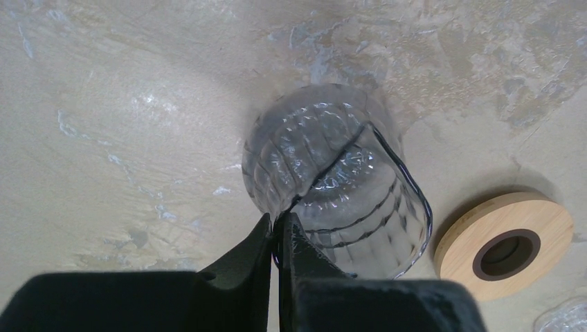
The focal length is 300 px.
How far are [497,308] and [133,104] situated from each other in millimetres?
422

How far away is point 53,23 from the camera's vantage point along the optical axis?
16.4cm

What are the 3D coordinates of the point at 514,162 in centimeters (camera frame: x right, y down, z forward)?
(18.0, -0.6, 24.5)

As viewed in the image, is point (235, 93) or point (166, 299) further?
point (235, 93)

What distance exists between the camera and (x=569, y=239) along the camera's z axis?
259mm

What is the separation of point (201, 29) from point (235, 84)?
0.04 meters

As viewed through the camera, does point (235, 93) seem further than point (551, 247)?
No

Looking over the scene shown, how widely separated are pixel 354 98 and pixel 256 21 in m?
0.08

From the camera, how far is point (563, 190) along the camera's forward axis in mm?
266

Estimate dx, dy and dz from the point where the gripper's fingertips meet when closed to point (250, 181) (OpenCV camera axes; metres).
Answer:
(-0.027, -0.016, 0.071)

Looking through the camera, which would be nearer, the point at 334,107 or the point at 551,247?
the point at 334,107

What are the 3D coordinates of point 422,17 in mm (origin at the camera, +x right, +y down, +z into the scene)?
(78, -94, 184)

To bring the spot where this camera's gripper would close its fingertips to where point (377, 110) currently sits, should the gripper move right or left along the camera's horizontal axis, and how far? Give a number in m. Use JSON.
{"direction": "right", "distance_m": 0.064}

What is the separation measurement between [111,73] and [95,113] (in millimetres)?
30

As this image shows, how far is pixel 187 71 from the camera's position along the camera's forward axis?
184 millimetres

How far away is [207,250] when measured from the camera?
9.95 inches

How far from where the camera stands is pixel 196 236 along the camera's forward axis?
24.5 centimetres

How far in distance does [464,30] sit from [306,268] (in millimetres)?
191

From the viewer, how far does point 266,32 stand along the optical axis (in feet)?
0.58

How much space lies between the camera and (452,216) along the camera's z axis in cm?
26.5

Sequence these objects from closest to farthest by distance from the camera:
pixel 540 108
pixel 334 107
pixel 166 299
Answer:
1. pixel 166 299
2. pixel 334 107
3. pixel 540 108

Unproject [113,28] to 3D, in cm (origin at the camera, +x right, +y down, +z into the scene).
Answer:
(-10.5, -8.0, 16.8)

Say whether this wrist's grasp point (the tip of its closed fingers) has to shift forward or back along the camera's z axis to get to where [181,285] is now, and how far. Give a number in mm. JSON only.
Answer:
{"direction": "back", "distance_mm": 114}

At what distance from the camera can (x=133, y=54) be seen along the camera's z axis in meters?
0.18

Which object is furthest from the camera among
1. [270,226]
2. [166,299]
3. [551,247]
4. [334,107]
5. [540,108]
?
[551,247]

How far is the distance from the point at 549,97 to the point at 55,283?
0.29m

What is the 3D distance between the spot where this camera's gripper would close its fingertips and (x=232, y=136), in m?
0.08
